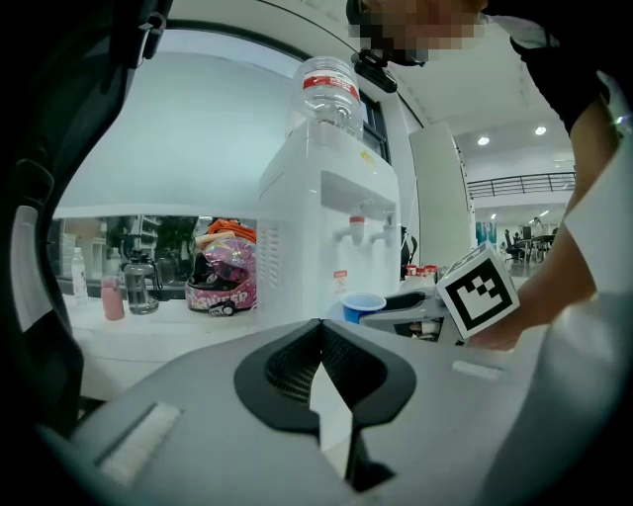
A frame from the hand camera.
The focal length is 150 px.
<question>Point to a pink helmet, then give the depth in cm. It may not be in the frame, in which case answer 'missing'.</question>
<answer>(223,278), 39.6 cm</answer>
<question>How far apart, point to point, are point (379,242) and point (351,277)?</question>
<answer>Roughly 12.1 cm.</answer>
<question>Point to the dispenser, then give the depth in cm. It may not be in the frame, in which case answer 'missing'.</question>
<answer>(326,237), 23.6 cm</answer>
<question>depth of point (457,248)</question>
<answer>Close to 89.3 cm.</answer>
